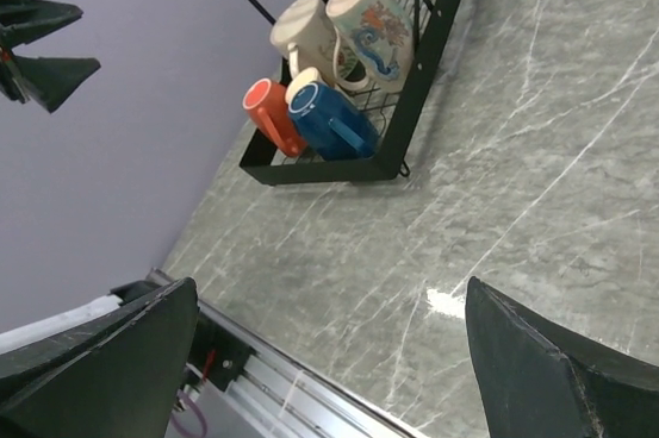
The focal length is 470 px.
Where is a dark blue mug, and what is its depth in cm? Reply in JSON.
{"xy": [334, 129], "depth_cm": 58.0}
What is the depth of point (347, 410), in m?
0.505
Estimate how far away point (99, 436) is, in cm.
9.3
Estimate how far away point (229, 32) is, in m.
0.938
